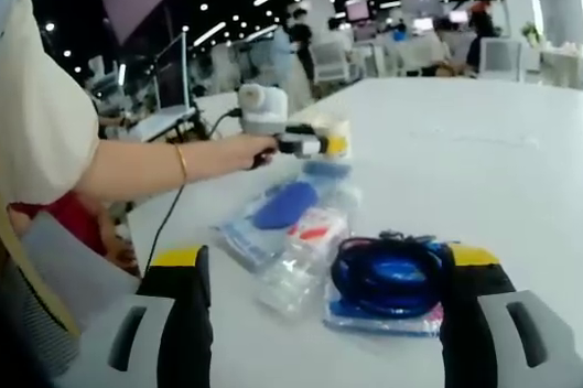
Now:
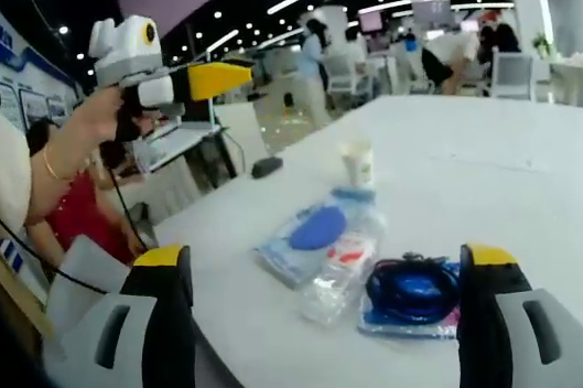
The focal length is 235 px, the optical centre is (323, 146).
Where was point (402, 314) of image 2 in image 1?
[377, 306]
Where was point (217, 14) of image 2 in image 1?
[203, 7]
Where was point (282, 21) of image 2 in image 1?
[269, 13]
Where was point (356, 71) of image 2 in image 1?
[346, 59]
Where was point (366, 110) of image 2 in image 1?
[348, 91]
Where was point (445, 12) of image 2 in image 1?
[434, 2]
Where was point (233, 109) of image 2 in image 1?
[216, 99]
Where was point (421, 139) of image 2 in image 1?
[404, 116]
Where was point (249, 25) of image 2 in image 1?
[236, 18]
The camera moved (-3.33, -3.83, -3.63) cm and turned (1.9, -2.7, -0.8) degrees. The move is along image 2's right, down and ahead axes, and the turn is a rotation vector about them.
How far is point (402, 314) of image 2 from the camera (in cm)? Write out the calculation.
Match in image 1: (377, 306)
Lens distortion: too large to triangulate
Depth ≈ 18.1 cm
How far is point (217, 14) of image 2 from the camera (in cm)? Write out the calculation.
Match in image 1: (203, 7)
Lens distortion: too large to triangulate
Depth ≈ 399.7 cm
